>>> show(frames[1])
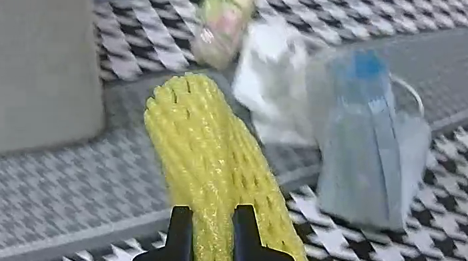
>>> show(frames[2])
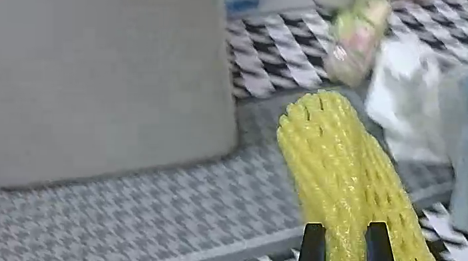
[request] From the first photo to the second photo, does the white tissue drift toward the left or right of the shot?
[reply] right
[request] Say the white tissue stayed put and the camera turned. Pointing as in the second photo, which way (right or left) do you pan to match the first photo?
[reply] right
